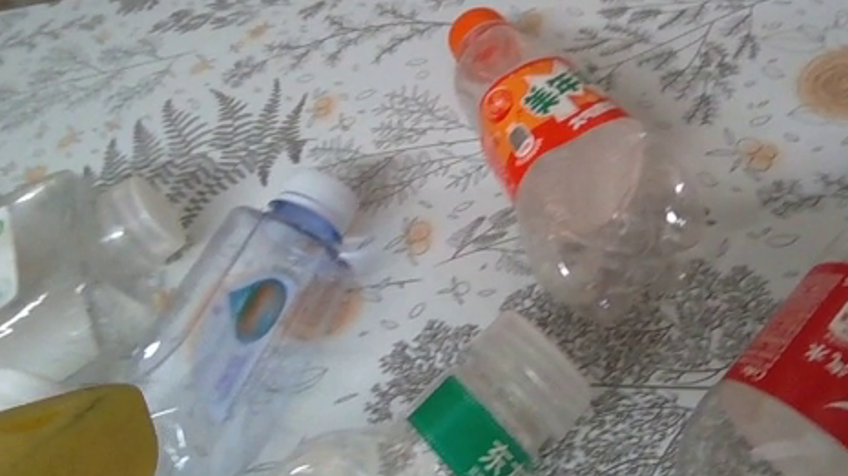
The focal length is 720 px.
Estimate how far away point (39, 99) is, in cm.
46.2
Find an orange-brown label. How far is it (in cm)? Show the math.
Location: (538, 106)
Edge pixels: (486, 153), (583, 82)
Size in pixels = sqrt((583 - 486)^2 + (153 - 82)^2) = 120 px
Physical size: about 4.5 cm
Distance from the camera = focal length * physical size / size in pixels = 720 * 4.5 / 120 = 27.0 cm
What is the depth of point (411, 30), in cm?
40.0
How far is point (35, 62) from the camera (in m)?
0.492
